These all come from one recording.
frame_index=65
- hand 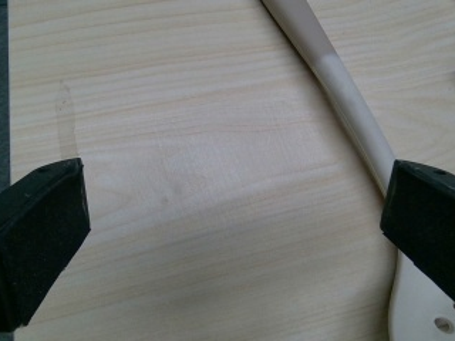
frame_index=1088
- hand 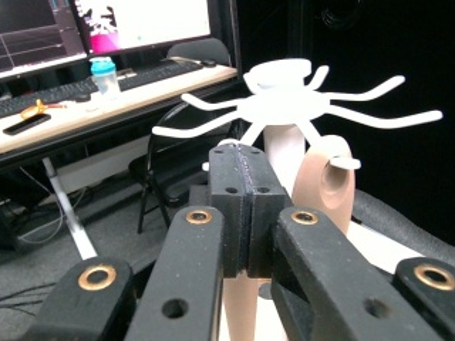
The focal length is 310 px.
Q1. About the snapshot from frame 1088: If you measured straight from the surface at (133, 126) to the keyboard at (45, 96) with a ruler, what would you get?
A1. That's roughly 21.7 inches.

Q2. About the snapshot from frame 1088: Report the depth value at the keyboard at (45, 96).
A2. Roughly 50.2 inches.

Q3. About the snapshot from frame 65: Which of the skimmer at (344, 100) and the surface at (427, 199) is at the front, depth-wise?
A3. It looks like the surface at (427, 199) is nearer.

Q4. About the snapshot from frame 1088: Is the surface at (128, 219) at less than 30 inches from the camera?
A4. No.

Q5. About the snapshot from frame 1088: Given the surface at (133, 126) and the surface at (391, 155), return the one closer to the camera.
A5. Closer: the surface at (133, 126)

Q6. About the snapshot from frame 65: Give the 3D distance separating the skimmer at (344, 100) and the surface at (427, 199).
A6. 4.0 inches

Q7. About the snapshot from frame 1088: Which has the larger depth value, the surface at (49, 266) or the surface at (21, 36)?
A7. The surface at (49, 266) is further.

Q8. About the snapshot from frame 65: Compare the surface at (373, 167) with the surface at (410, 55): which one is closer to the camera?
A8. I'd say the surface at (373, 167).

